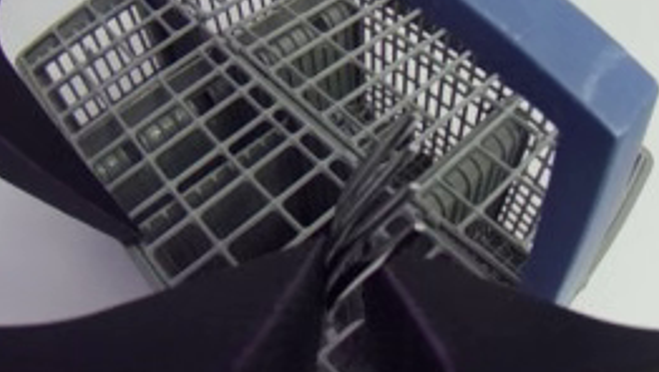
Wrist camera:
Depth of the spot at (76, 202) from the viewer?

about 5.8 inches

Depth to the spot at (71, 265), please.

about 11.8 inches

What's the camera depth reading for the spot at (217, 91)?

about 8.0 inches

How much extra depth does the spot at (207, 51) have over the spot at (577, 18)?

about 5.0 inches

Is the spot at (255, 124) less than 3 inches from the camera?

no

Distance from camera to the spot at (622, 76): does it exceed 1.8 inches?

yes

